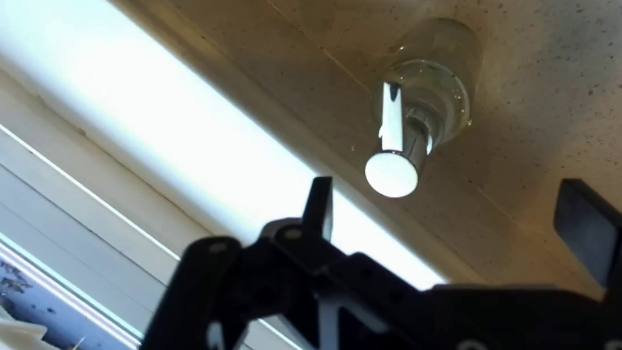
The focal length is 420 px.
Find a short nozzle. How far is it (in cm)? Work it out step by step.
Pixel: (392, 117)
Edge pixels: (390, 83), (390, 150)
Span in the image = 150 - 83 = 67 px
Physical span ≈ 3.3 cm
Distance = focal length * physical span / span in the image = 420 * 3.3 / 67 = 20.7 cm
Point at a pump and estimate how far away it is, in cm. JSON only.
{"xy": [392, 175], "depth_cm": 20.8}
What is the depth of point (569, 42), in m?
0.34
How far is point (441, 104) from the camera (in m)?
0.25
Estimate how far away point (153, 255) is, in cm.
30.2
